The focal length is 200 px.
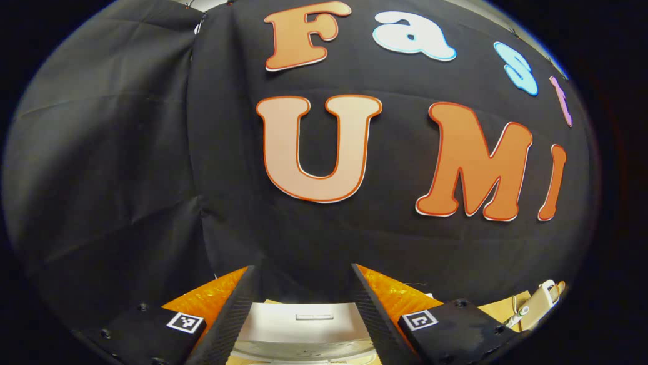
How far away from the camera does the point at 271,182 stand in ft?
1.875

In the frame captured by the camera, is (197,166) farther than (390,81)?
Yes

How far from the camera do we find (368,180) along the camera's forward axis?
47.7cm

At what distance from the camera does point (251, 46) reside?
47.1cm

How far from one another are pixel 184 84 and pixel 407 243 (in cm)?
89.3

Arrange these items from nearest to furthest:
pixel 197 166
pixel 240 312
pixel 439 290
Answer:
pixel 240 312, pixel 439 290, pixel 197 166

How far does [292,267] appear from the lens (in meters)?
0.621

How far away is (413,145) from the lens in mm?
427

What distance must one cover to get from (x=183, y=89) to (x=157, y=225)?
0.516 metres

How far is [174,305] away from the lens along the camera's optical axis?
0.063 m

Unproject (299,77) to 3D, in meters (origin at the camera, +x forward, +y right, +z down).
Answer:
(0.467, -0.056, -0.318)

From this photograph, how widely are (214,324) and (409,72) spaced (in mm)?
568

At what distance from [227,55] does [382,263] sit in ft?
2.906

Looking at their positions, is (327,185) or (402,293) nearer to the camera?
(402,293)

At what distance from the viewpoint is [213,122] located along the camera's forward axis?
547 mm

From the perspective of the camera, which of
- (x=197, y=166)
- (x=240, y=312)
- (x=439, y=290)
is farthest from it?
(x=197, y=166)

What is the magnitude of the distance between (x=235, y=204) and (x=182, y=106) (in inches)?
17.13

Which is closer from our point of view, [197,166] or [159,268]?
[159,268]

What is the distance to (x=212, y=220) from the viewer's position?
2.129 ft

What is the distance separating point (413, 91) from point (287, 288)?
82.9cm

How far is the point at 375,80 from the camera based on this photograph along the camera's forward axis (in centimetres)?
41.9

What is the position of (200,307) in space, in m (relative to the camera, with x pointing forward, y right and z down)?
(0.070, -0.061, 0.075)

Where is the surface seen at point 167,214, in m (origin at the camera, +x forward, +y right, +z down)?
(0.470, -0.476, 0.110)
